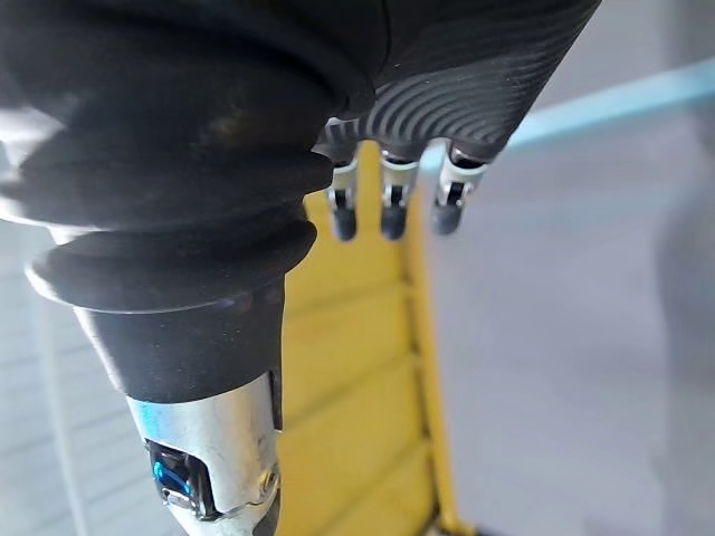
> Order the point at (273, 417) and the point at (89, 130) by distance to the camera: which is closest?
the point at (89, 130)
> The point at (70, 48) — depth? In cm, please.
3.7 cm
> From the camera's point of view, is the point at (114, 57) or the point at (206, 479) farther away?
the point at (206, 479)
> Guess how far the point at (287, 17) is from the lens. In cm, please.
4.3 cm
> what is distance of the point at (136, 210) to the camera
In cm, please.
4.9 cm
